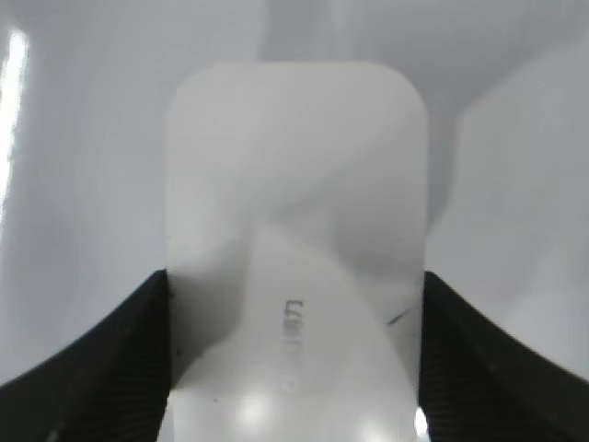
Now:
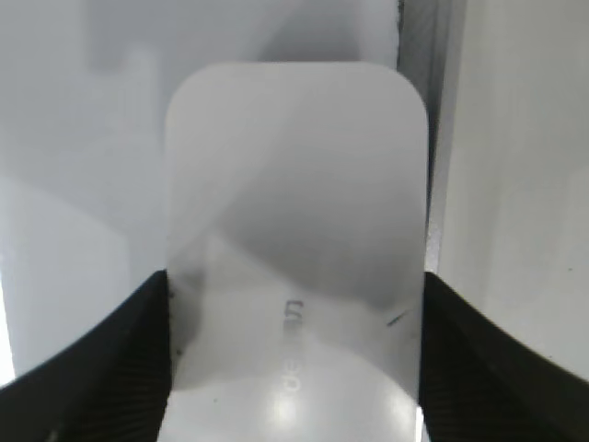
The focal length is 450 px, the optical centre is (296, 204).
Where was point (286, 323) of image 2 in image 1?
moved
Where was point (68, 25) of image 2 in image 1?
[536, 135]
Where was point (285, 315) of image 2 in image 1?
moved
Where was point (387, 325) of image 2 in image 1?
moved
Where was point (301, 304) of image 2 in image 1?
moved
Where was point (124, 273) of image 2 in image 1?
[485, 307]
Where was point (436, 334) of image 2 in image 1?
on the gripper
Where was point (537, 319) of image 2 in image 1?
out of view
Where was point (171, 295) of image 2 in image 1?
on the gripper
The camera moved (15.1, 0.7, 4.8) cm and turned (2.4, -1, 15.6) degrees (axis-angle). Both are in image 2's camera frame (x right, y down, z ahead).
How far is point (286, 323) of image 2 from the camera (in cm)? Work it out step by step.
Same point in image 1: it moved, so can't triangulate
Depth ~ 10.7 cm
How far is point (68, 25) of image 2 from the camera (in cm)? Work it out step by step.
Same point in image 1: (536, 135)
Lens distortion: small
With the camera's turn undone = (536, 135) rotated by (-2.4, 1, -15.6) degrees = (519, 90)
Parallax in x = 519 - 68 = 451 px
Pixels from centre = 519 - 296 = 223 px
Depth = (focal length * move right - pixels from centre * move ahead) / parallax = (450 * 15.1 - 223 * 4.8) / 451 = (6795 - 1070.4) / 451 = 5724.6 / 451 = 12.7 cm
